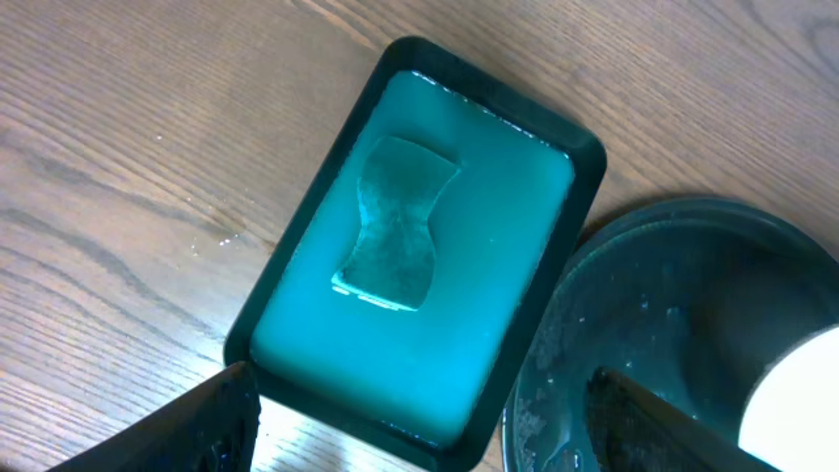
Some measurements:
Question: If the end effector travels 43 cm straight along where it's pointed, does it stop short of the green sponge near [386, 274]?
Answer: no

Question: Which direction, left or right, aligns the end effector with the green sponge?
Answer: left

